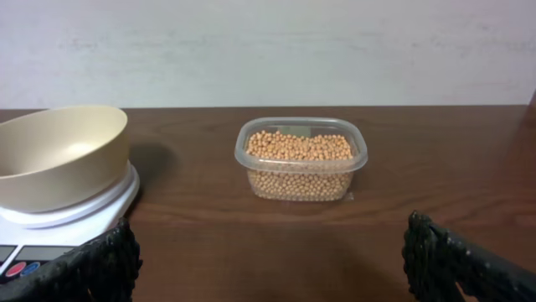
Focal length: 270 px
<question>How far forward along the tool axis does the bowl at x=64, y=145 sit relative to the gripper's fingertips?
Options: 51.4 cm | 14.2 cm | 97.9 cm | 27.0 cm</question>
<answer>27.0 cm</answer>
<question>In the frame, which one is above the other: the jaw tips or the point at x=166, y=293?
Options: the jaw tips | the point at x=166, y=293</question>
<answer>the jaw tips</answer>
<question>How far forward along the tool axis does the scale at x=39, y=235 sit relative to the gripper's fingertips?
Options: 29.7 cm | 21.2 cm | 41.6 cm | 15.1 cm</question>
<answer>15.1 cm</answer>
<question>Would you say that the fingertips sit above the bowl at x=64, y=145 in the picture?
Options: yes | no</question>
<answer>no</answer>
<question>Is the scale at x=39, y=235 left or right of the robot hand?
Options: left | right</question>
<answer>left</answer>
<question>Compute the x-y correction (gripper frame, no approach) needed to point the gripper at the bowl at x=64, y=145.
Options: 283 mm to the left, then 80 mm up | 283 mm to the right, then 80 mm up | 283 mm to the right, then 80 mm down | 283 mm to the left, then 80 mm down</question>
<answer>283 mm to the left, then 80 mm down</answer>
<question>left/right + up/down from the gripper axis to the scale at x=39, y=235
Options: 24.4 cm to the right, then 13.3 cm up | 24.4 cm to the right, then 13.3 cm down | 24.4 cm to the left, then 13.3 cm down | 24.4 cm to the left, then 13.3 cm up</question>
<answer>24.4 cm to the left, then 13.3 cm down</answer>
